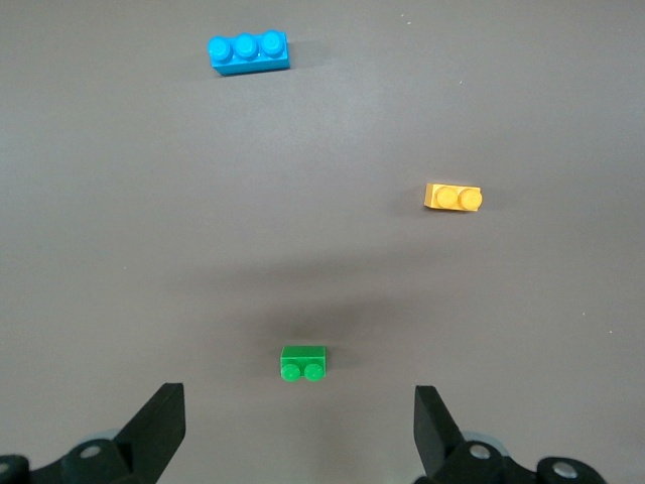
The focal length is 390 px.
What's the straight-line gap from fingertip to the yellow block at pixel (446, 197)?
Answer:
38.9 cm.
